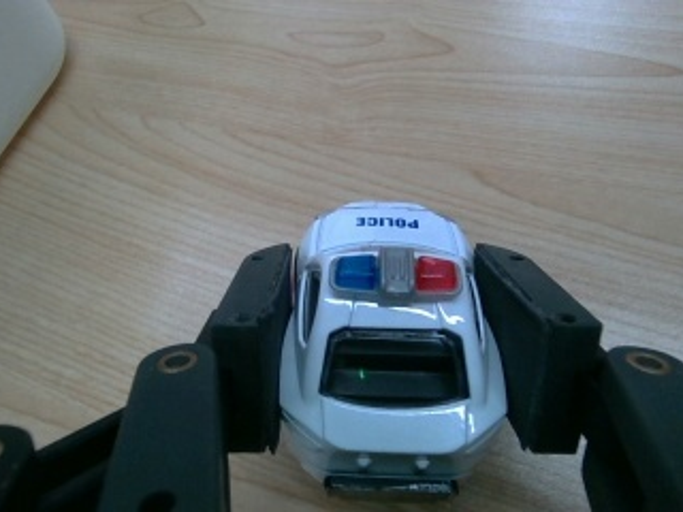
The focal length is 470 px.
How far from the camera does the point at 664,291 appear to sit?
0.380 ft

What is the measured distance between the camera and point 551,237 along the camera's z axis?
0.413 ft

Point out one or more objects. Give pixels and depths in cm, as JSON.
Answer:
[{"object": "tabletop", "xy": [553, 139], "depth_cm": 13.9}, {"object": "small toy police car", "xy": [387, 342], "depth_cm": 7.2}]

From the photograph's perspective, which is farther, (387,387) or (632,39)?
(632,39)

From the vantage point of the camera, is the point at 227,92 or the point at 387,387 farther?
the point at 227,92

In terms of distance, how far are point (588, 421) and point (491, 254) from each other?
0.107 ft

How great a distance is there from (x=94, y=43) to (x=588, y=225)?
196mm

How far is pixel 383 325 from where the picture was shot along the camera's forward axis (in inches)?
2.89

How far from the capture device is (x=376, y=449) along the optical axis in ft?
0.216

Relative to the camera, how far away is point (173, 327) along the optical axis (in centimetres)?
13.0

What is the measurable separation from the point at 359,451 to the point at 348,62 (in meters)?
0.138

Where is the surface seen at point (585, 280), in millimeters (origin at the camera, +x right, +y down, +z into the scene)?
(63, 6, 120)

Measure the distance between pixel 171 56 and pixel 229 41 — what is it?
0.076 feet

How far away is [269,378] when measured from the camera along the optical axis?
73mm

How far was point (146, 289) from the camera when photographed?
137mm

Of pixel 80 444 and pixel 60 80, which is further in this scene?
pixel 60 80

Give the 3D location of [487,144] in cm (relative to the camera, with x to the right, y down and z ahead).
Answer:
(4.5, -3.4, 14.2)

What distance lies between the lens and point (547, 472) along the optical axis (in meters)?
0.103
